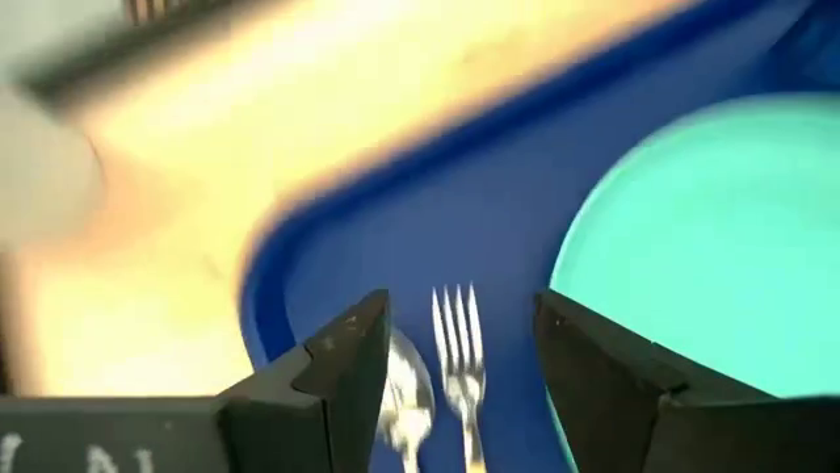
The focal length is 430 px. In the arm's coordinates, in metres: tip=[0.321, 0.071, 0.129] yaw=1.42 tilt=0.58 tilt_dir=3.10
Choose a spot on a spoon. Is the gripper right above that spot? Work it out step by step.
Spoon: pixel (403, 386)
Going straight down, the gripper lands at: (459, 329)
Gap right in the image: about -0.031 m
Gap up in the image: about -0.031 m
Image right, in the arm's axes = (cos(yaw), sin(yaw)) = (cos(1.42), sin(1.42)) = (0.150, 0.989)
Image up, in the arm's axes = (-sin(yaw), cos(yaw)) = (-0.989, 0.150)
Move = gap right * image right + gap up * image up = -0.031 * (0.150, 0.989) + (-0.031) * (-0.989, 0.150) = (0.026, -0.035) m
Goal = tip + move = (0.321, 0.071) + (0.026, -0.035) = (0.347, 0.036) m
Distance to move = sqrt(0.026^2 + (-0.035)^2) = 0.044 m
Lined up (within 0.02 m)? 0.044 >= 0.02, so no
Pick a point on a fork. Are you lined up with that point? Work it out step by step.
Fork: pixel (457, 344)
Going straight down, the gripper lands at: (459, 329)
Gap right in the image: about -0.001 m
Gap up in the image: about -0.008 m
Image right, in the arm's axes = (cos(yaw), sin(yaw)) = (cos(1.42), sin(1.42)) = (0.150, 0.989)
Image up, in the arm's axes = (-sin(yaw), cos(yaw)) = (-0.989, 0.150)
Move = gap right * image right + gap up * image up = -0.001 * (0.150, 0.989) + (-0.008) * (-0.989, 0.150) = (0.008, -0.002) m
Goal = tip + move = (0.321, 0.071) + (0.008, -0.002) = (0.329, 0.069) m
Distance to move = sqrt(0.008^2 + (-0.002)^2) = 0.008 m
Lined up (within 0.02 m)? 0.008 < 0.02, so yes
